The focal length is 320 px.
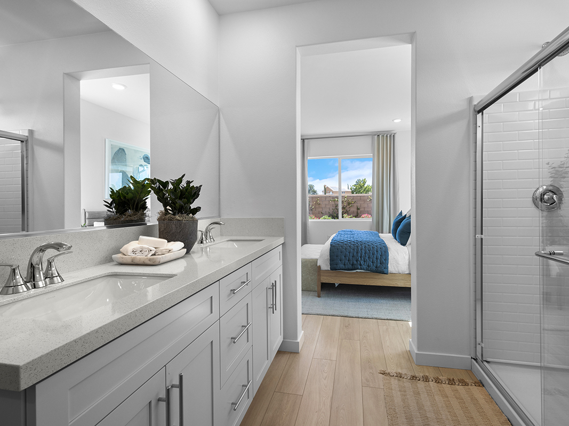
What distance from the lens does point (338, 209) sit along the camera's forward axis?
7.12m

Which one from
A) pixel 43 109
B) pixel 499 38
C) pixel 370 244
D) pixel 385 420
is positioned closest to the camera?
pixel 43 109

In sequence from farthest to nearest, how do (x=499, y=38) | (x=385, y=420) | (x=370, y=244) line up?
(x=370, y=244)
(x=499, y=38)
(x=385, y=420)

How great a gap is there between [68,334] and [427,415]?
1866mm

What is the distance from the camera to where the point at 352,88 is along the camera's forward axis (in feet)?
13.5

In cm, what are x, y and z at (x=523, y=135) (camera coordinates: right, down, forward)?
(129, -42, 174)

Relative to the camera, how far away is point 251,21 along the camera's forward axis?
2528 millimetres

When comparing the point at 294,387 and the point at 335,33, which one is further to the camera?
the point at 335,33

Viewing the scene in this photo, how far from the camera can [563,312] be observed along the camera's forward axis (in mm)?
1377

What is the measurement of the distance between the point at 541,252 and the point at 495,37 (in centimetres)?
152

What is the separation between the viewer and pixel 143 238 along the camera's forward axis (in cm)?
147

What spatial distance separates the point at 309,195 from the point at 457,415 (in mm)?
5734

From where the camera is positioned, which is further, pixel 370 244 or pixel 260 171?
pixel 370 244

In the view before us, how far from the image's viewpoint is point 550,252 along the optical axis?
1.46 metres

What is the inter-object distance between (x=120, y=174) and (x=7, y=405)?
1174 mm

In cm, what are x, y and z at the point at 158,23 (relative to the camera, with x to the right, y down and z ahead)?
(-73, -110, 183)

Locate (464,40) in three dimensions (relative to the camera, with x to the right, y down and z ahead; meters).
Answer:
(1.23, -1.18, 2.20)

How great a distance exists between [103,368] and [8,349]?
18cm

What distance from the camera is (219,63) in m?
2.60

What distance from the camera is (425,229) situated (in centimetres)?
225

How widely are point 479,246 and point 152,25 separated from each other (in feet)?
7.98

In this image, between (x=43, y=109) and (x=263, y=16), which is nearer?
(x=43, y=109)

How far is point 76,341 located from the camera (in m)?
0.57
